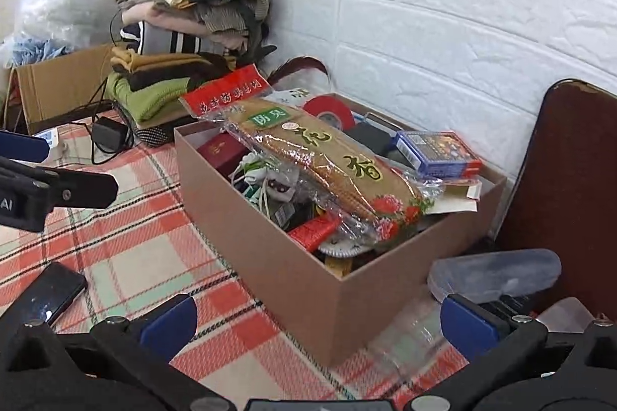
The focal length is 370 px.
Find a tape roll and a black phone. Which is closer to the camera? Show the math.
Tape roll: at (325, 106), depth ≈ 41.4 cm
Black phone: at (52, 293), depth ≈ 33.3 cm
Comparison: 33.3 < 41.4
Closer: black phone
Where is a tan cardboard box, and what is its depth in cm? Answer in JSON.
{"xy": [334, 315], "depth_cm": 26.0}
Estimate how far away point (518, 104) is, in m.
0.346
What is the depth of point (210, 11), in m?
0.535
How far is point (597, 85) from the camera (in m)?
0.268
